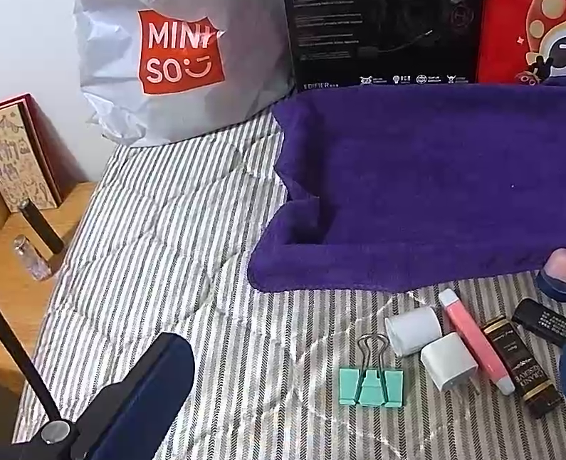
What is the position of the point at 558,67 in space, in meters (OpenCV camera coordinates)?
(0.292, -0.179, 0.381)

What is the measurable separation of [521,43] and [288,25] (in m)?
0.248

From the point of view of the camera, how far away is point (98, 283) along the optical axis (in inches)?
15.10

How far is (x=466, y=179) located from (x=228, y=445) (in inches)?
11.66

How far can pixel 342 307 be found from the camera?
1.048 feet

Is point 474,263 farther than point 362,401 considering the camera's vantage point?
Yes

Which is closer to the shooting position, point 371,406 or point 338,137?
point 371,406

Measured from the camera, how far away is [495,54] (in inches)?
15.65

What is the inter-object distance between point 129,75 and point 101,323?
9.42 inches

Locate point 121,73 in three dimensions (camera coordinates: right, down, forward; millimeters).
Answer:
(-174, -156, 412)

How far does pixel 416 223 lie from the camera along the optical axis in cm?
34.7

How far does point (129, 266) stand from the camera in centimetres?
38.9

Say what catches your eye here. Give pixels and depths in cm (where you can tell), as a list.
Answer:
- black stick [549, 323]: 25.9 cm
- wooden bedside stand [6, 299]: 63.1 cm
- purple towel [471, 181]: 36.4 cm
- dark brown bar [523, 372]: 24.5 cm
- green binder clip [371, 383]: 27.1 cm
- white Miniso bag [157, 17]

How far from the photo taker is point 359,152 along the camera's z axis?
1.358 ft

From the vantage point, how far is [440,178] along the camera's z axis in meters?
0.372

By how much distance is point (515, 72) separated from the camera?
0.402 metres

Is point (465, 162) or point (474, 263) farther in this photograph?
point (465, 162)

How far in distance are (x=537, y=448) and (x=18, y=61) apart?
0.841 metres
